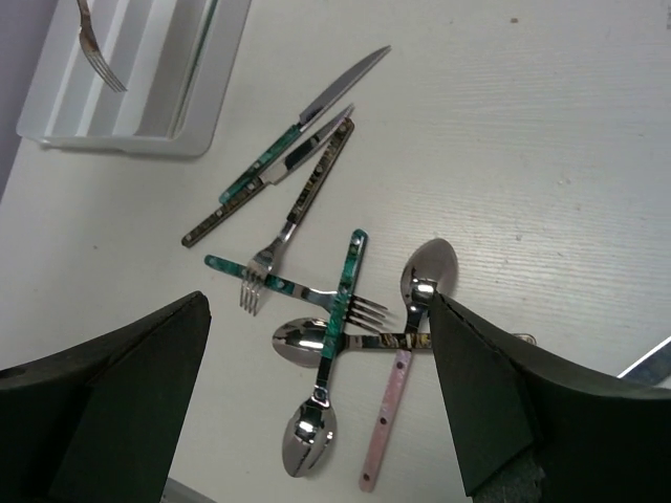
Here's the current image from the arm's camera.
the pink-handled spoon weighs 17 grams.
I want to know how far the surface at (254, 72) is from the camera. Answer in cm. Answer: approx. 47.1 cm
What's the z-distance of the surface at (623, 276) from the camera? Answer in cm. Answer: approx. 28.6 cm
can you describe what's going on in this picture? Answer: a bunch of knives, forks and spoons are scattered and overlapping on a pale tabletop, with a white divided tray in the top left corner. two dark gripper fingers reach in from the bottom of the view.
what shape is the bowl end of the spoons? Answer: it's a rounded oval.
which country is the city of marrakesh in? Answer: morocco
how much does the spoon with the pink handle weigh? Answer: it weighs 17 grams.
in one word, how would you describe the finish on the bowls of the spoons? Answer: shiny
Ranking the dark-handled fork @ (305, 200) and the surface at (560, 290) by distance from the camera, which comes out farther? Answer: the dark-handled fork @ (305, 200)
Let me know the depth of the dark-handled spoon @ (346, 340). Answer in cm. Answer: approx. 35.3 cm
